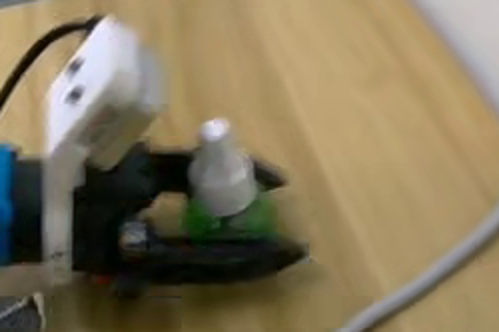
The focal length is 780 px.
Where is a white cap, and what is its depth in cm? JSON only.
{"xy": [220, 173], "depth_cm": 36.4}
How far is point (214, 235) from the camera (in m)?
0.375
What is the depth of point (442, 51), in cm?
49.4
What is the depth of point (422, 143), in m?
0.434
